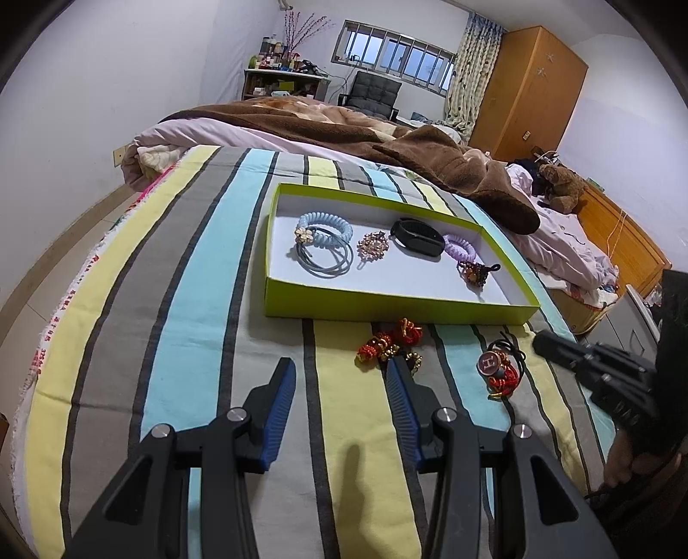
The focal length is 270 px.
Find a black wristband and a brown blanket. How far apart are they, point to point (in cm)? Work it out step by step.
Black wristband: pixel (416, 235), depth: about 26.8 cm
Brown blanket: pixel (426, 150), depth: about 72.0 cm
Gap across the image: about 44.6 cm
Depth gap = 72.0 - 26.8 = 45.2 cm
Straight-line distance = sqrt(gap across the image^2 + depth gap^2) = sqrt(44.6^2 + 45.2^2) = 63.5 cm
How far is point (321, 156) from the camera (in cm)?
55.5
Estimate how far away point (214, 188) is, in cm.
27.8
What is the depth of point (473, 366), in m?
0.192
